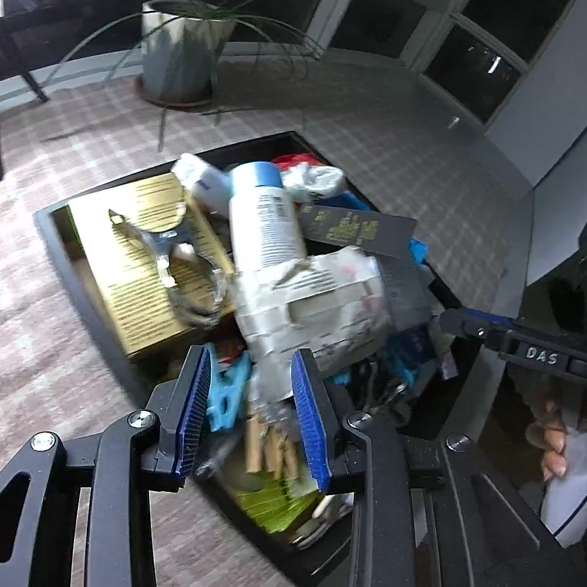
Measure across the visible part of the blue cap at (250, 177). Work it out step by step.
Physical size ≈ 3.7 cm
Edge pixels: (231, 179), (280, 174)
Apparent size = sqrt((280 - 231)^2 + (179 - 174)^2) = 49 px
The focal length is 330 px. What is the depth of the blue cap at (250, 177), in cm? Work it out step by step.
Depth = focal length * physical size / apparent size = 330 * 3.7 / 49 = 24.9 cm
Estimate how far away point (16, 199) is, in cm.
28.0
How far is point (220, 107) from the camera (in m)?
0.47
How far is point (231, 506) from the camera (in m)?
0.16
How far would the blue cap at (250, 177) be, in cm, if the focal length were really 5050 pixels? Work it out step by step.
Depth = focal length * physical size / apparent size = 5050 * 3.7 / 49 = 381.3 cm
